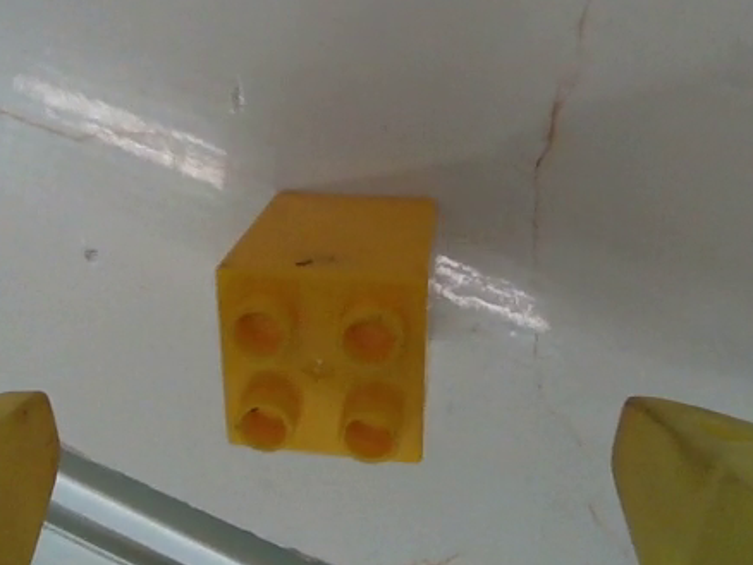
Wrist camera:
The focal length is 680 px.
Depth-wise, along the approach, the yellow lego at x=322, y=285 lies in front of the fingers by 0.5 inches.
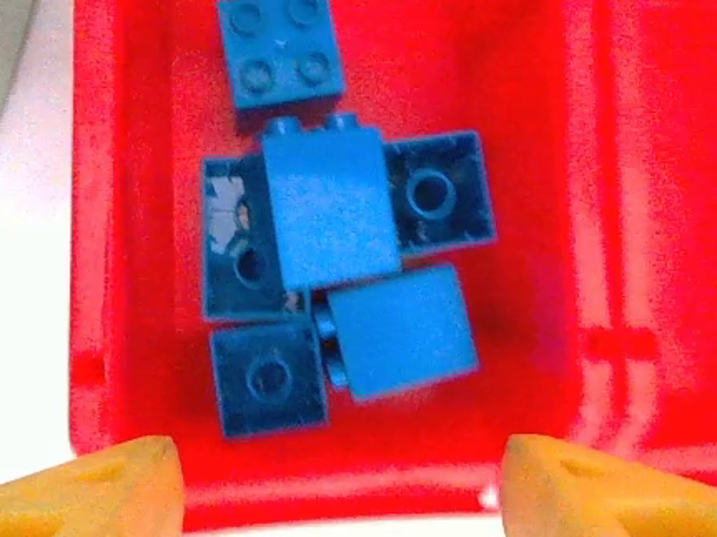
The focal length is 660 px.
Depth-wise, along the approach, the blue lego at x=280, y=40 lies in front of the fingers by 4.6 inches.
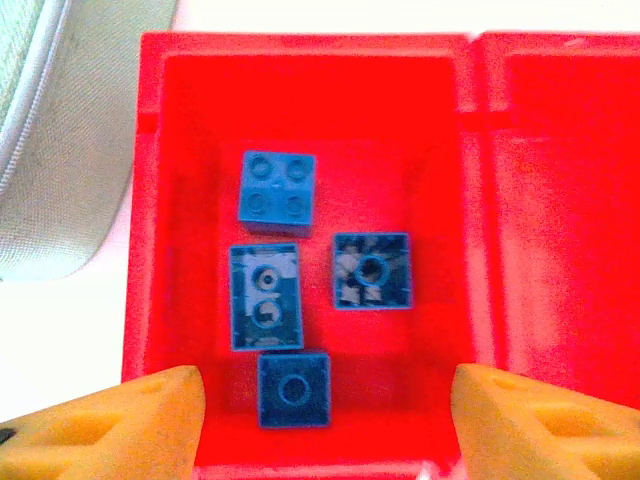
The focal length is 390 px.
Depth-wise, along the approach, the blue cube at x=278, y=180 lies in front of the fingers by 3.7 inches.
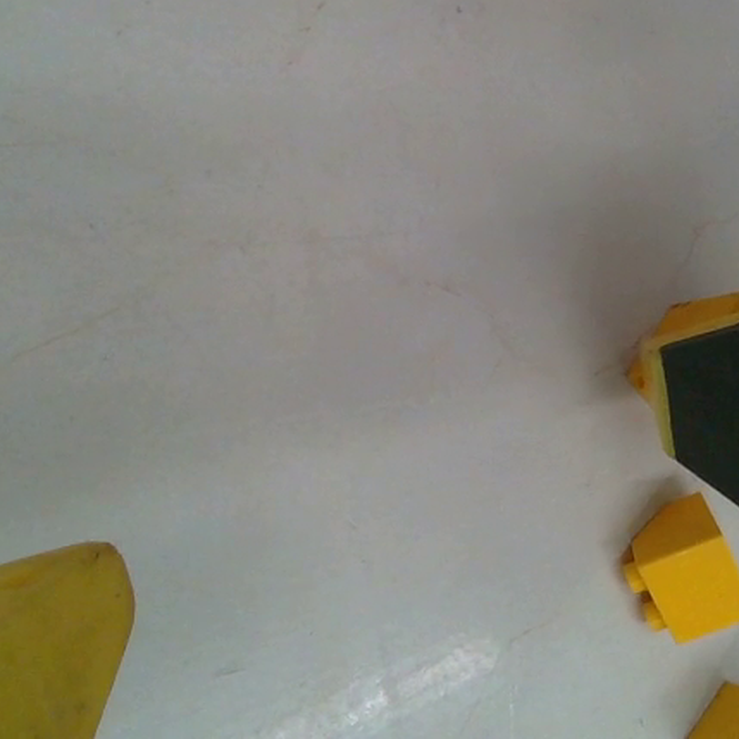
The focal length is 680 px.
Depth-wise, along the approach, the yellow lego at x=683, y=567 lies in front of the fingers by 3.6 inches.
